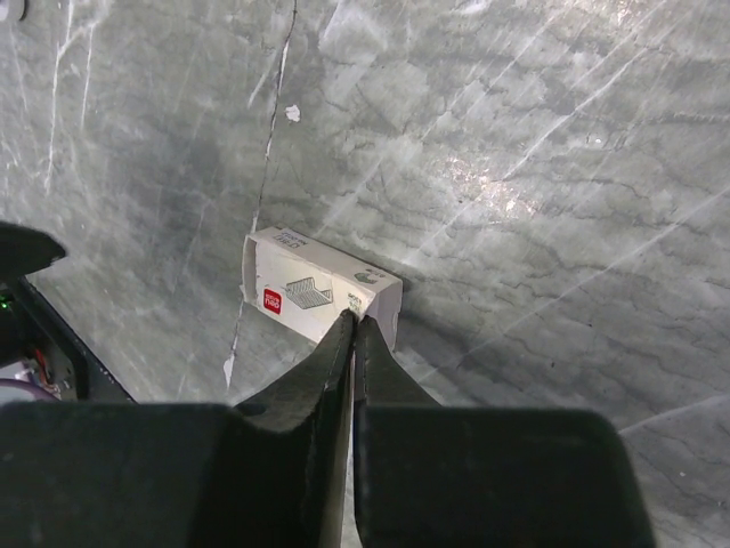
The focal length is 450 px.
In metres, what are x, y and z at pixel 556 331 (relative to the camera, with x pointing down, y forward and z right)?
(0.016, 0.123, 0.050)

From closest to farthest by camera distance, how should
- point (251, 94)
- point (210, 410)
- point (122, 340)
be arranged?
point (210, 410) → point (251, 94) → point (122, 340)

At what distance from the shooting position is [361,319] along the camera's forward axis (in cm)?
14.0

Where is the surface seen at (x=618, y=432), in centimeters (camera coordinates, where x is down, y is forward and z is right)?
(4.4, 12.1, 6.7)

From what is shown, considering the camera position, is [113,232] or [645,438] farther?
[113,232]

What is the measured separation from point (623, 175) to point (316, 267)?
0.092 meters

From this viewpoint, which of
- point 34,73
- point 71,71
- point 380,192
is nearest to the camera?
point 380,192

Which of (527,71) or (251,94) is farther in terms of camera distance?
(251,94)

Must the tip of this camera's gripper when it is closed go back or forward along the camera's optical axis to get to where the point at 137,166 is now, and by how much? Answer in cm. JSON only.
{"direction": "forward", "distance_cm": 7.5}

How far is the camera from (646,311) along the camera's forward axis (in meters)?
0.108

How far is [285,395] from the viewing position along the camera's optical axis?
0.082 meters

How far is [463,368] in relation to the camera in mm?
145

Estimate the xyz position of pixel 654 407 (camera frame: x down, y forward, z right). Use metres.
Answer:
(0.035, 0.113, 0.072)

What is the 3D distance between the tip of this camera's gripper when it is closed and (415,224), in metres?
0.039

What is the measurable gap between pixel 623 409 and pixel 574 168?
0.065 metres

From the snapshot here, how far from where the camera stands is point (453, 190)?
0.419 ft

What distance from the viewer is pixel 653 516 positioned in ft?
0.402

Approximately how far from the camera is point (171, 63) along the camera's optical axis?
184mm

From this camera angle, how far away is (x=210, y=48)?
168 mm

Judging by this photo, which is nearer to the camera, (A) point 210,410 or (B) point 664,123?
(A) point 210,410

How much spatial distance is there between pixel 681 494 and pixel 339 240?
0.124 m

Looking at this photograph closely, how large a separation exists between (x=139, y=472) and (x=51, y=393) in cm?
49.0

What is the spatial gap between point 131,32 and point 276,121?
0.094 metres

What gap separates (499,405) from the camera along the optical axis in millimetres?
141

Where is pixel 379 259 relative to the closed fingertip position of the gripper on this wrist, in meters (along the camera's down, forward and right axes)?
(-0.022, 0.002, 0.007)

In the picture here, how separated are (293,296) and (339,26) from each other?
8.8 cm

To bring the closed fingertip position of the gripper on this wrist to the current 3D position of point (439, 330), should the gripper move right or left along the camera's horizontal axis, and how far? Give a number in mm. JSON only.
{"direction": "right", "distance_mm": 27}
